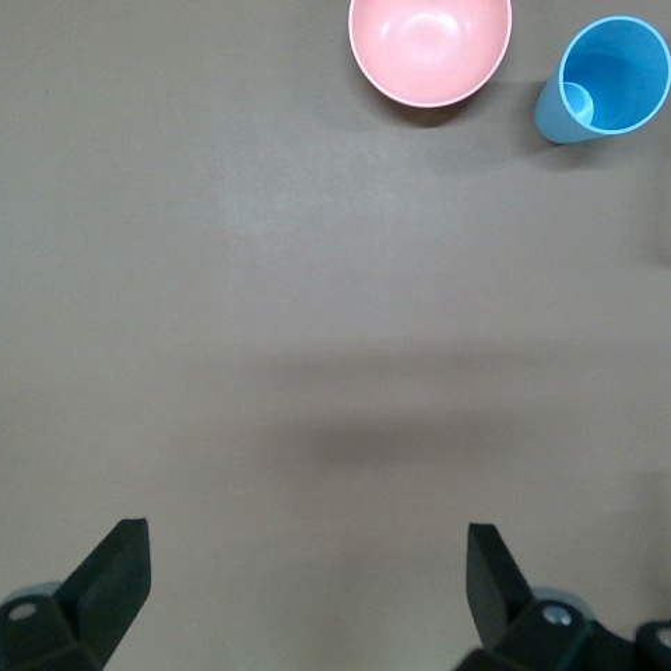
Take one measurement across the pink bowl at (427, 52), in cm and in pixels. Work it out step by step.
Actual size: about 12.5 cm
Edges: (354, 53), (503, 53)
Size in the image = 503 - 354 = 149 px
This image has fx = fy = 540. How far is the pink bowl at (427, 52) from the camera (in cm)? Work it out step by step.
Depth = focal length * actual size / size in the image = 540 * 12.5 / 149 = 45.3 cm
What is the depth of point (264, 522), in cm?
57.2
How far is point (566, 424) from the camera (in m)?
0.543
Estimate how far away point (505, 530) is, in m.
0.565
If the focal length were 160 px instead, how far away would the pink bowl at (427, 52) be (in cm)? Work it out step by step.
Depth = focal length * actual size / size in the image = 160 * 12.5 / 149 = 13.4 cm
